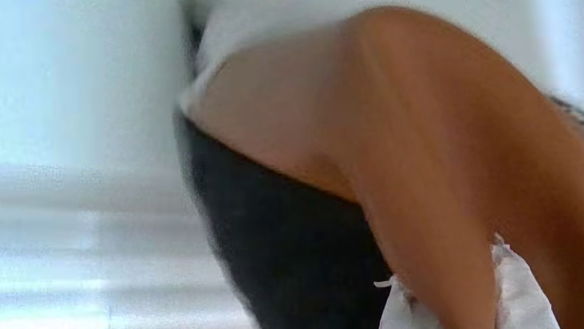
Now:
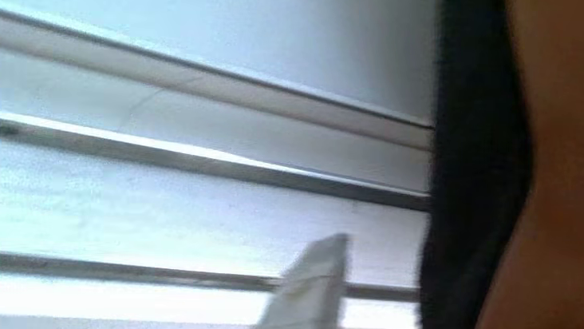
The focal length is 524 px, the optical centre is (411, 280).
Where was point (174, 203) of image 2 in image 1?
out of view
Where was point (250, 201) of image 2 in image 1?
[7, 276]
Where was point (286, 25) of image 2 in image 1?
[10, 164]
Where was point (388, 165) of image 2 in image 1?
[114, 236]
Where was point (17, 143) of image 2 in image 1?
out of view
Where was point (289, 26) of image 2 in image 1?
[13, 164]
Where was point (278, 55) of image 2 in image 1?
[9, 182]
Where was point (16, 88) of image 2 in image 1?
out of view
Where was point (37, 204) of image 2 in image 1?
out of view
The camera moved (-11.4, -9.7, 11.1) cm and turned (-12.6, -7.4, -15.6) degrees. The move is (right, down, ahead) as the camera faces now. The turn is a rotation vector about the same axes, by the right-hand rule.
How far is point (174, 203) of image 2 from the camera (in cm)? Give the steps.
In image 1: out of view, so can't triangulate
Depth by eye ≈ 19.2 cm
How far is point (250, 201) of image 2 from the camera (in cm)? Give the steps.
In image 1: (7, 276)
Lens distortion: small
Without the rotation = (7, 276) rotated by (12.6, 7.4, 15.6) degrees = (120, 68)
Parallax in y = 68 − 201 = -133 px
Pixels from centre = 68 − 280 = -212 px
Depth = (focal length × move down − pixels from centre × move ahead) / parallax = (524 × (-9.7) − (-212) × 11.1) / (-133) = (-5082.8 − (-2353.2)) / (-133) = -2729.6 / (-133) = 20.5 cm
